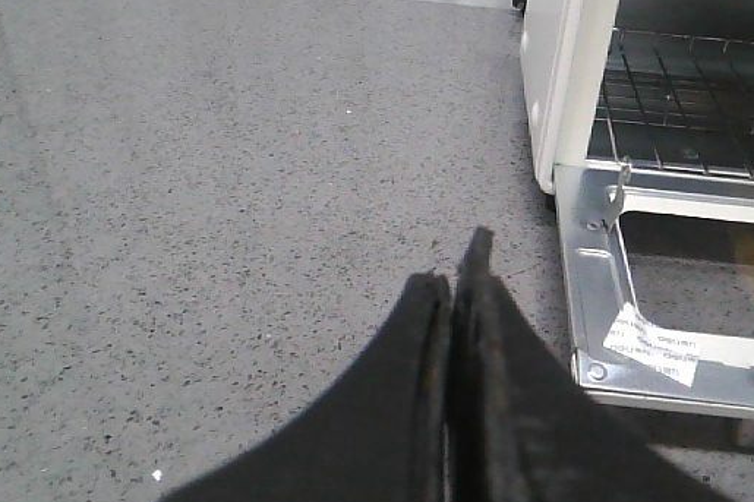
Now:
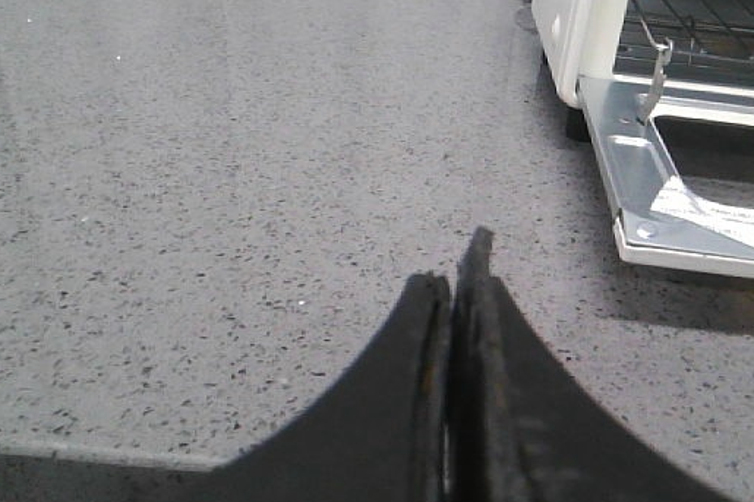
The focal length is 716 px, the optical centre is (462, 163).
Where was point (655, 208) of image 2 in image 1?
[606, 345]
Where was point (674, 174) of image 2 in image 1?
[628, 299]
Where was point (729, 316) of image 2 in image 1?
[673, 427]
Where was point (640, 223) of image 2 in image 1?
[592, 365]
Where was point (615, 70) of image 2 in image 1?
[589, 155]
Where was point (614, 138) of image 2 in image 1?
[579, 251]
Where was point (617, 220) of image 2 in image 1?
[572, 357]
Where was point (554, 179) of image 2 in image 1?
[531, 266]
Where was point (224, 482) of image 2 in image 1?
on the gripper
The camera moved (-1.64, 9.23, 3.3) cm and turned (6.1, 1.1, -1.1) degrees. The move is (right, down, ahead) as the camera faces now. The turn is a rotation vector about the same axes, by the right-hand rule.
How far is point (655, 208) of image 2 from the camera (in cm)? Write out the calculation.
In image 1: (606, 345)
Lens distortion: small
Without the rotation = (606, 345) rotated by (-6.1, -1.1, 1.1) degrees = (592, 431)
Disparity in y = 431 - 208 = 223 px
Pixels from centre = 431 - 163 = 268 px
Depth = (focal length × move down - pixels from centre × move ahead) / disparity = (716 × 9.23 - 268 × 3.3) / 223 = (6608.68 - 884.4) / 223 = 5724.28 / 223 = 25.7 cm
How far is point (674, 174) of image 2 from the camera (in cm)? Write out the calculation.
In image 1: (628, 299)
Lens distortion: small
Without the rotation = (628, 299) rotated by (-6.1, -1.1, 1.1) degrees = (614, 382)
Disparity in y = 382 - 174 = 208 px
Pixels from centre = 382 - 163 = 219 px
Depth = (focal length × move down - pixels from centre × move ahead) / disparity = (716 × 9.23 - 219 × 3.3) / 208 = (6608.68 - 722.7) / 208 = 5885.98 / 208 = 28.3 cm
